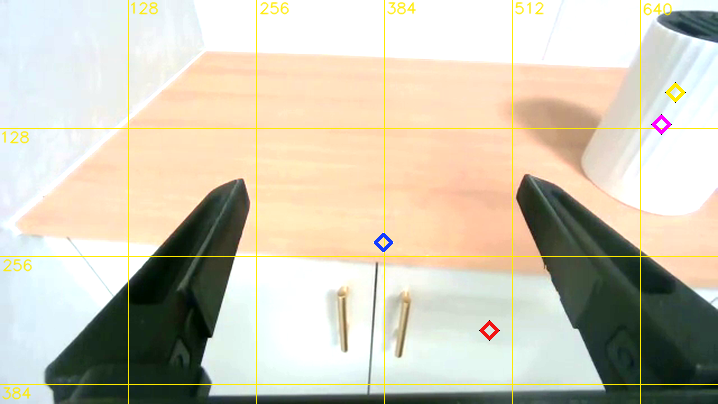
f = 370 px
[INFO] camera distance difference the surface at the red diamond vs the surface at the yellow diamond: 12.7 cm
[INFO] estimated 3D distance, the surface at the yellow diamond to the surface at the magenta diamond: 3.4 cm
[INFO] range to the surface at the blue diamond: 39.3 cm
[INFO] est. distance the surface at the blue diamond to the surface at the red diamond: 23.6 cm
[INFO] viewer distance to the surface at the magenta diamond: 40.0 cm
